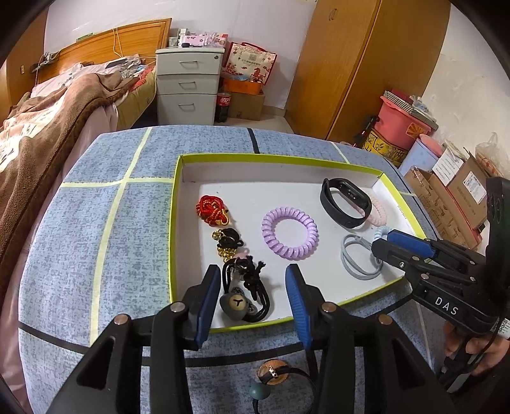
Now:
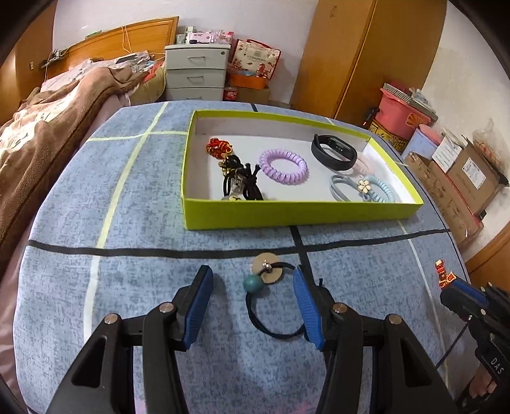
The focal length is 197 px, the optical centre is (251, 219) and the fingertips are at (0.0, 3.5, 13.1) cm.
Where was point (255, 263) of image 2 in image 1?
[260, 370]
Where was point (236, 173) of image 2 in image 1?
[236, 263]
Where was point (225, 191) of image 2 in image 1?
[224, 285]
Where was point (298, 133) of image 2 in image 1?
[305, 176]
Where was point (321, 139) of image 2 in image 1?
[331, 184]
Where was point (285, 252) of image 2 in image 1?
[291, 351]
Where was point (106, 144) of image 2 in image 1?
[81, 193]
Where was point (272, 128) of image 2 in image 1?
[275, 172]
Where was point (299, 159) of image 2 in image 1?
[308, 220]
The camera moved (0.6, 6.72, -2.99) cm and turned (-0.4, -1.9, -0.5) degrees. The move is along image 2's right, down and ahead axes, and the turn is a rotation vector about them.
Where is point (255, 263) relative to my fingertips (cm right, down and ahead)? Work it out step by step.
Same point in image 1: (260, 370)
Lens distortion: too large to triangulate
Estimated depth ~ 12.9 cm
Right of the camera = (x - centre x) * depth / focal length = (255 - 251) * 12.9 / 197 = 0.3 cm
Down from the camera = (y - centre y) * depth / focal length = (263 - 219) * 12.9 / 197 = 2.9 cm
From the fingertips = (right, down, depth) - fingertips = (0.3, 2.9, 12.9) - (0.0, 3.5, 13.1) = (0.3, -0.6, -0.2) cm
Between the fingers? yes
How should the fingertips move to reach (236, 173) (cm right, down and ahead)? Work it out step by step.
Same point in image 1: (236, 263)
Lens distortion: small
Without the rotation = (236, 263) rotated by (0.4, 1.9, 0.5) degrees = (242, 261)
Shift in y = 261 - 173 = 88 px
Pixels from centre = 261 - 219 = 42 px
Depth = (focal length * move down - pixels from centre * move ahead) / shift = (197 * 6.72 - 42 * (-2.99)) / 88 = (1323.84 - (-125.58)) / 88 = 1449.42 / 88 = 16.5 cm
Right of the camera ~ -1.3 cm
Down from the camera ~ -4.0 cm
From the fingertips = (right, down, depth) - fingertips = (-1.3, -4.0, 16.5) - (0.0, 3.5, 13.1) = (-1.3, -7.5, 3.4) cm
Between the fingers? no
